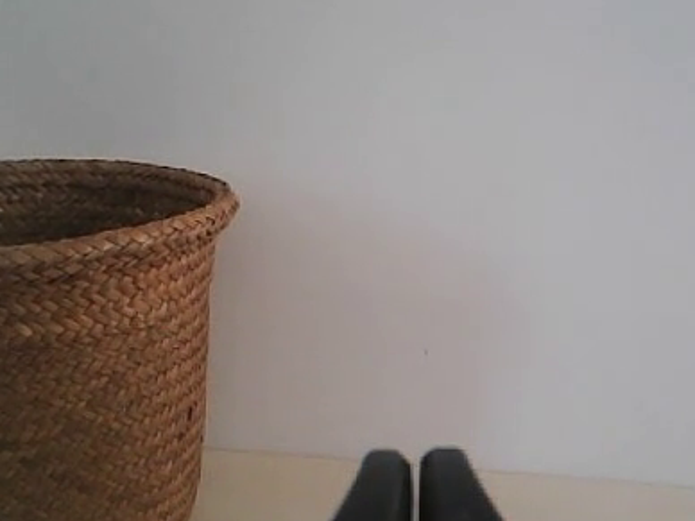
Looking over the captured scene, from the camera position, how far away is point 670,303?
64.1cm

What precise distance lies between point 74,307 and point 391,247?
0.256 metres

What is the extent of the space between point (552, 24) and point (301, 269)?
0.254 m

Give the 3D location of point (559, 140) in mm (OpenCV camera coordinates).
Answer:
(149, -85, 612)

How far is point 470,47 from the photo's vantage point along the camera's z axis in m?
0.601

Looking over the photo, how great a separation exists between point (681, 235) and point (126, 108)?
40.9 centimetres

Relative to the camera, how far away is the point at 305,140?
2.098 feet

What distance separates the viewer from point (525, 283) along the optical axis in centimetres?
65.2

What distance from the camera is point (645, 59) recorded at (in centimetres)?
58.6

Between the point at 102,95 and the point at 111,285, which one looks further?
the point at 102,95

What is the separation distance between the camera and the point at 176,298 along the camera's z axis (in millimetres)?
517

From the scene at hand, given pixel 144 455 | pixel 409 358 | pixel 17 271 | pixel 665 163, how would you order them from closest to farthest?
1. pixel 17 271
2. pixel 144 455
3. pixel 665 163
4. pixel 409 358

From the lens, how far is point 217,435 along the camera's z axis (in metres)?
0.734

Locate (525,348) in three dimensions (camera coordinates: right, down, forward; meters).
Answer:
(0.137, 0.068, 0.670)

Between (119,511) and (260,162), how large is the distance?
258 mm

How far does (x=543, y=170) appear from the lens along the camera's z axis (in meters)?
0.621

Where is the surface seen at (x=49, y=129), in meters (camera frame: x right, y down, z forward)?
(-0.214, -0.094, 0.665)

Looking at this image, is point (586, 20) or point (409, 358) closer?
point (586, 20)

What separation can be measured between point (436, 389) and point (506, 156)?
7.65 inches

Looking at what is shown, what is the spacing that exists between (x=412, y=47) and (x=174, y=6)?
0.541 feet

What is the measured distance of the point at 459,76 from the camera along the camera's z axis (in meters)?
0.608

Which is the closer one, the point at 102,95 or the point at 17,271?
the point at 17,271

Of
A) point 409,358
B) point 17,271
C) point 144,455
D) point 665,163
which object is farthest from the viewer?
point 409,358
